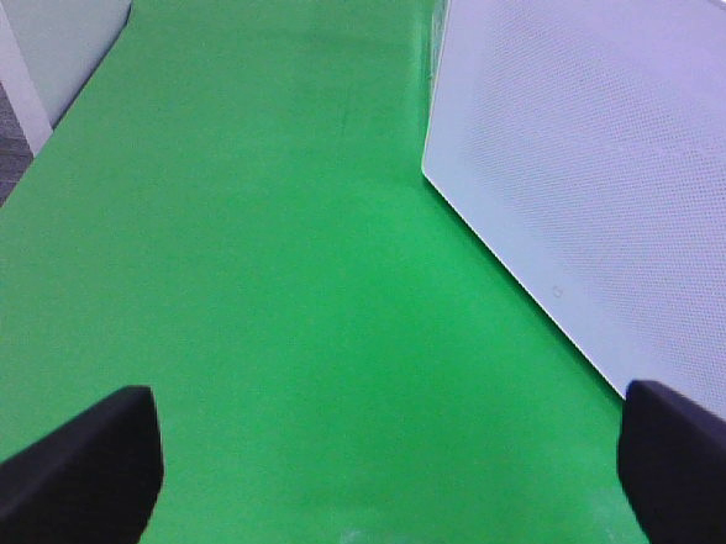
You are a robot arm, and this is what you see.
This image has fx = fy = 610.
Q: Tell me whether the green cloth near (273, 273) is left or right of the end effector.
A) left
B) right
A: A)
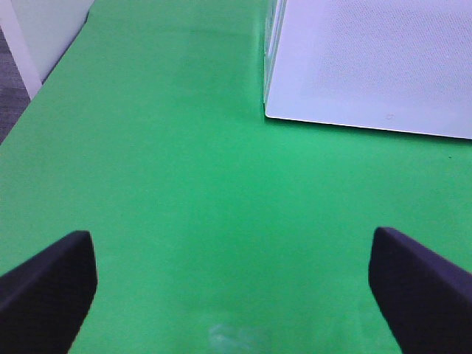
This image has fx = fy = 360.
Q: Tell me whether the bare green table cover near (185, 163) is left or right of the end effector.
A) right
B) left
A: B)
